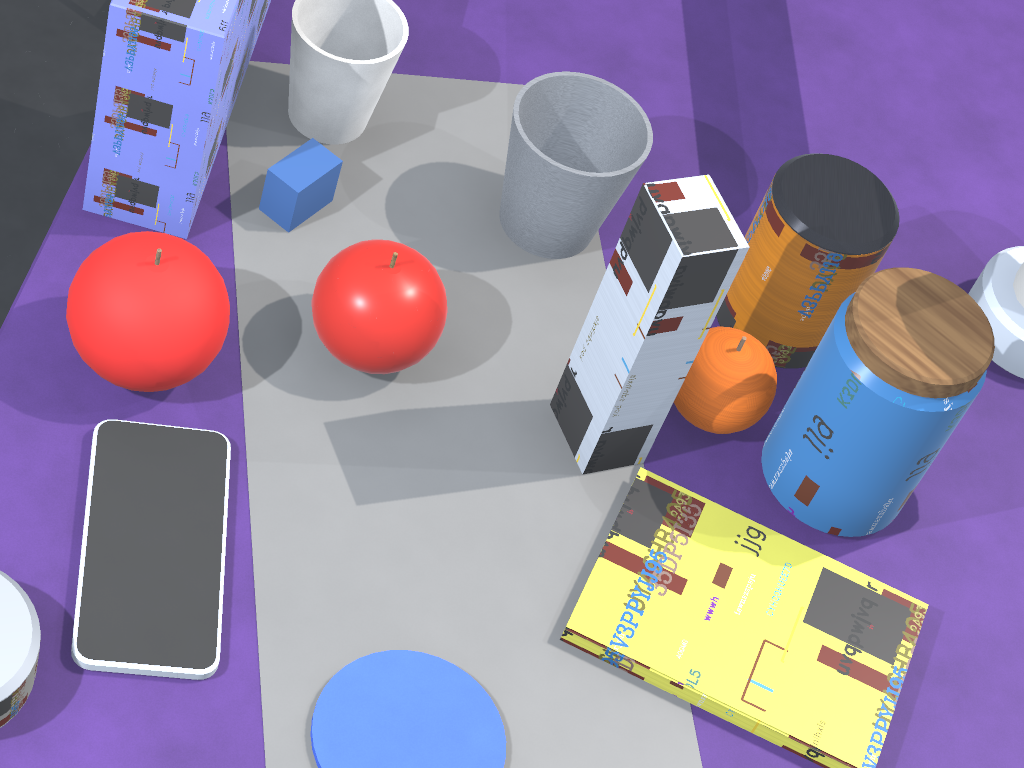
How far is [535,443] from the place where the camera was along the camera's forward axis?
118.4 centimetres

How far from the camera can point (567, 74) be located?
124.5 cm

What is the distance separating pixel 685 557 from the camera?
1.146 m

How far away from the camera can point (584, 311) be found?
4.105ft

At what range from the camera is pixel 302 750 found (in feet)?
3.398

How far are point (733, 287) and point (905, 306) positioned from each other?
0.150m

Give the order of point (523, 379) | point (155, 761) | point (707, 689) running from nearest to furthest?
point (155, 761), point (707, 689), point (523, 379)

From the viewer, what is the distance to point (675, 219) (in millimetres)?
1053

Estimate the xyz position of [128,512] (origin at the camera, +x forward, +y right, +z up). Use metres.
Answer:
(1.085, -0.191, -0.064)

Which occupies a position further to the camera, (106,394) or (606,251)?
(606,251)

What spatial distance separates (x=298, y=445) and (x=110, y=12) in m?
0.242

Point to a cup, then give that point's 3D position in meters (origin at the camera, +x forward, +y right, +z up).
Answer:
(336, 83), at (1.235, -0.099, 0.170)

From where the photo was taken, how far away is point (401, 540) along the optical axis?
1123 mm

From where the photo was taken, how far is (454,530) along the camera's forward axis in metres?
1.135

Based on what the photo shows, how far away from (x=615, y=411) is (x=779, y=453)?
0.105m

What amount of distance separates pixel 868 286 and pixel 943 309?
0.041 metres

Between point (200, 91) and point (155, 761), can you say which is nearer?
point (155, 761)

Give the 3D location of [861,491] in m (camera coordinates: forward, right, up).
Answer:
(1.156, 0.185, -0.057)

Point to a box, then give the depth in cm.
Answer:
(647,321), 108.2 cm
